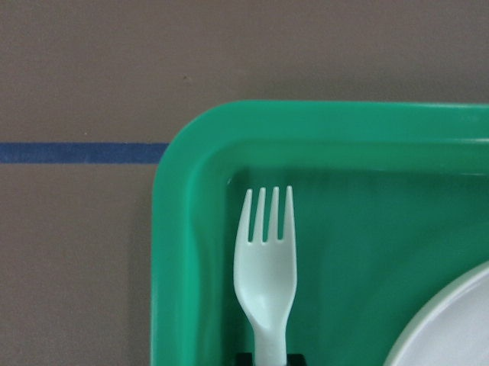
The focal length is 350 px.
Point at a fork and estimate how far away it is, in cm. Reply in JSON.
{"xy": [267, 260], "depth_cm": 14.9}
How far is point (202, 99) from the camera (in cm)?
16.5
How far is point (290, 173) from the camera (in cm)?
16.0
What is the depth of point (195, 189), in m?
0.144
